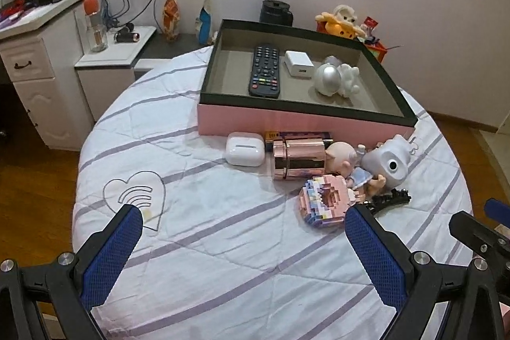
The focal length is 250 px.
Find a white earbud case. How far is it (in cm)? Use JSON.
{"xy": [245, 148], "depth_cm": 25.7}
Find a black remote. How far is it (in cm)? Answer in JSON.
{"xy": [265, 70], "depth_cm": 36.5}
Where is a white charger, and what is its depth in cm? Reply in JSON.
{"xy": [298, 64], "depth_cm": 37.9}
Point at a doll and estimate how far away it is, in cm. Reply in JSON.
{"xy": [350, 162], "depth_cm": 24.2}
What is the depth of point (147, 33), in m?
1.091
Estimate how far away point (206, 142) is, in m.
0.279
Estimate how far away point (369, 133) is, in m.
0.278
